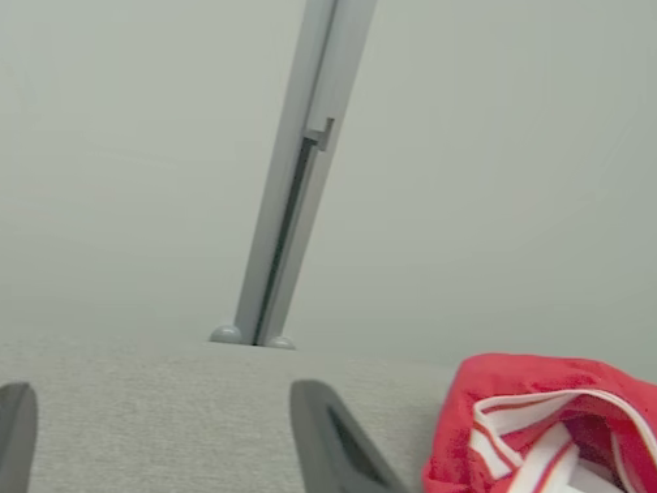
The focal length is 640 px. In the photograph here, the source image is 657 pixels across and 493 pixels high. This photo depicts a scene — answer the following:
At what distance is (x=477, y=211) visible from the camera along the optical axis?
0.818 meters

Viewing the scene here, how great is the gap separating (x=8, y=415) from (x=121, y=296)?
0.689 meters

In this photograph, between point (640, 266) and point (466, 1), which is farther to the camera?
point (640, 266)

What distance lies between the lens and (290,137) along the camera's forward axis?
0.747 metres

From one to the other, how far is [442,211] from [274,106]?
0.234 m

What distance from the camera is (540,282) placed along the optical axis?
2.859 ft

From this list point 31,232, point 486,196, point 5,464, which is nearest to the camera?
point 5,464

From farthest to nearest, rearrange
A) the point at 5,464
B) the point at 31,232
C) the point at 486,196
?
1. the point at 486,196
2. the point at 31,232
3. the point at 5,464

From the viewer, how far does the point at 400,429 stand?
1.290 feet

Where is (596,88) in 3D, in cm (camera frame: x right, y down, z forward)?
(28.3, -16.7, 80.3)

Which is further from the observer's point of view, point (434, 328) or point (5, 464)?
point (434, 328)

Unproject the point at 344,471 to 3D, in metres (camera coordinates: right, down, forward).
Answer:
(0.003, 0.030, 0.084)

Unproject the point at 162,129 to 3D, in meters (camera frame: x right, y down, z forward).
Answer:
(-0.178, -0.128, 0.696)

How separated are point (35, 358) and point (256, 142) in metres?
0.423

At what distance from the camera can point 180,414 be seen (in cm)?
34.5

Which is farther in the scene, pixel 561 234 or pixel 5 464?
pixel 561 234

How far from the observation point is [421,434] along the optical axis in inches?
15.46

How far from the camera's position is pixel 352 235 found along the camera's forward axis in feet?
2.594

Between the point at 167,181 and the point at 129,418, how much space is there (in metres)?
0.431

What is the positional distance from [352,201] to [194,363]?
1.304 feet

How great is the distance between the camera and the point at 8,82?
0.627 metres

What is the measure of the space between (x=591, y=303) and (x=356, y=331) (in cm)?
30.2

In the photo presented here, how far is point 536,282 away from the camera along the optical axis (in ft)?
2.855
